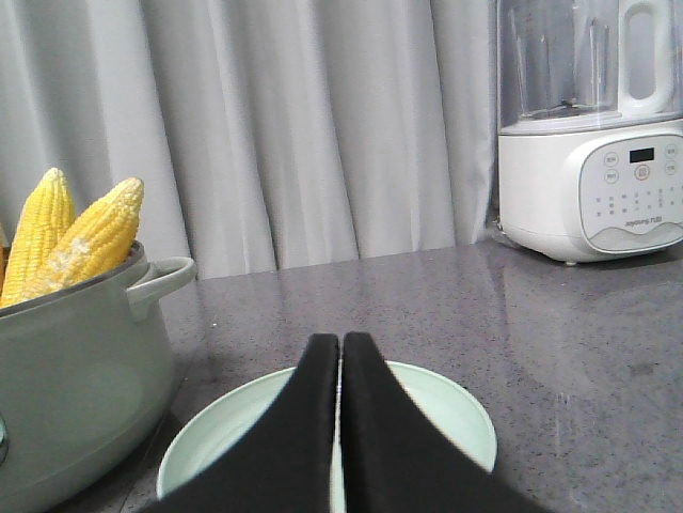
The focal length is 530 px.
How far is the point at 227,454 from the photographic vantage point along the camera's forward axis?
72 mm

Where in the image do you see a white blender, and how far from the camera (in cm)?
(592,182), 59.9 cm

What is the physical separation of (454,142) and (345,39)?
0.220 meters

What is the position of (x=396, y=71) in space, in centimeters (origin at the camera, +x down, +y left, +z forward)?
(-25.1, -8.6, 76.0)

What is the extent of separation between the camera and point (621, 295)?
554 millimetres

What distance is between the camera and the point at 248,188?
783mm

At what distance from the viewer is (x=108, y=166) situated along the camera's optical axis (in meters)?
0.781

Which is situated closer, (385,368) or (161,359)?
(385,368)

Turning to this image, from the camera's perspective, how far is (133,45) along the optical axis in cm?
72.3

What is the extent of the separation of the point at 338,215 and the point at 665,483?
570mm

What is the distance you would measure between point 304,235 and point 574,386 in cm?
50.0

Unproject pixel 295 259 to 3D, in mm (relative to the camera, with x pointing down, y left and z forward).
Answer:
(22, 65, 828)

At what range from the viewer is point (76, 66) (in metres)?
0.750

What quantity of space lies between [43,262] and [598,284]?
21.51 inches

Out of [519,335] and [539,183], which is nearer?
[519,335]

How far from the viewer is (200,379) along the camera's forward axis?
0.482 meters

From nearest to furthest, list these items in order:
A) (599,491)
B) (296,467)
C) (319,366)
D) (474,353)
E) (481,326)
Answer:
(296,467), (319,366), (599,491), (474,353), (481,326)

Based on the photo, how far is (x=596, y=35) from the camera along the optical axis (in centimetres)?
64.6
